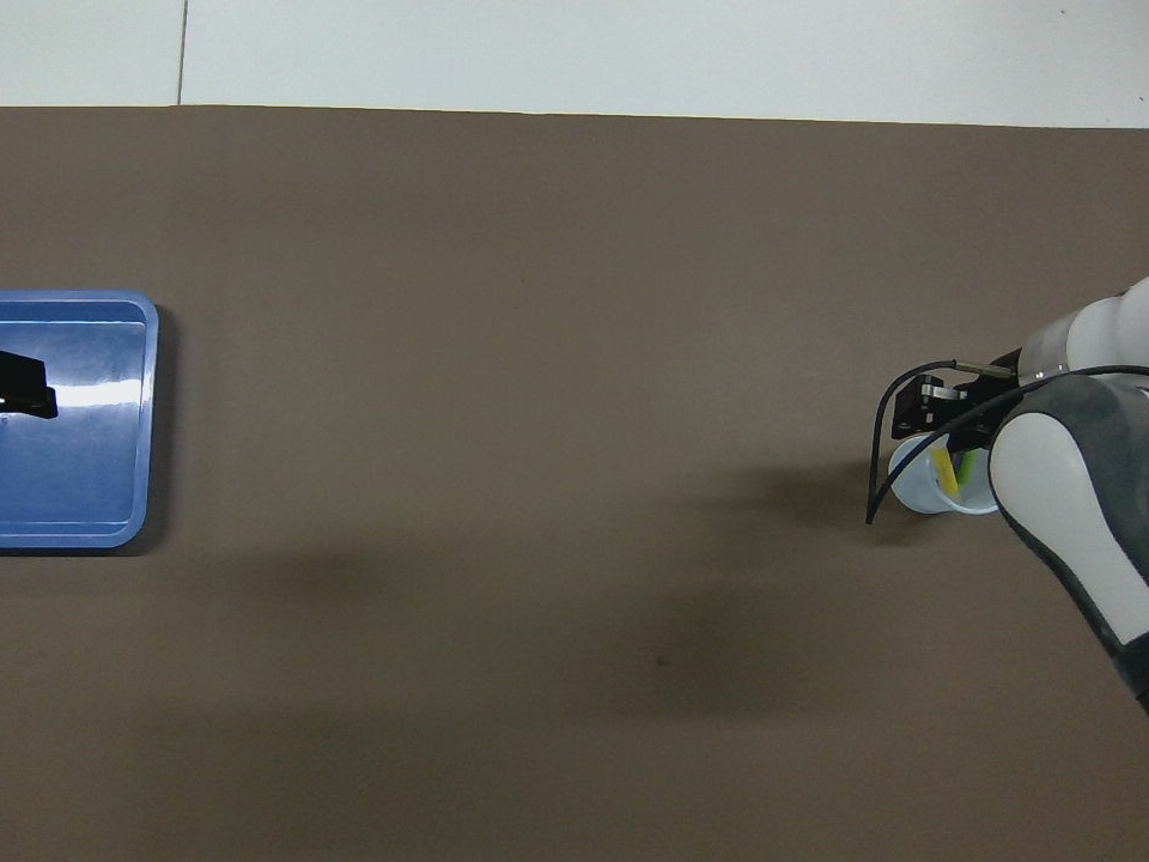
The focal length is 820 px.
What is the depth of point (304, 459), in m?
0.874
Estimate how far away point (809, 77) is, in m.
0.946
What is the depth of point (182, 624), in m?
0.845
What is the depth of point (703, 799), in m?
0.828
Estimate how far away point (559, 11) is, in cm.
96.0
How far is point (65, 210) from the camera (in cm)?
90.8
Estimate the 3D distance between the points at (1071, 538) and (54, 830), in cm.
91.2
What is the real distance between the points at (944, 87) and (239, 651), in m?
1.001
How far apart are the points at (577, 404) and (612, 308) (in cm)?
11.3
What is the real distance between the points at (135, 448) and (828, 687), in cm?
76.0
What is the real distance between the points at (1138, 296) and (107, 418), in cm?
90.1
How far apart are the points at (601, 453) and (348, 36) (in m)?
0.558
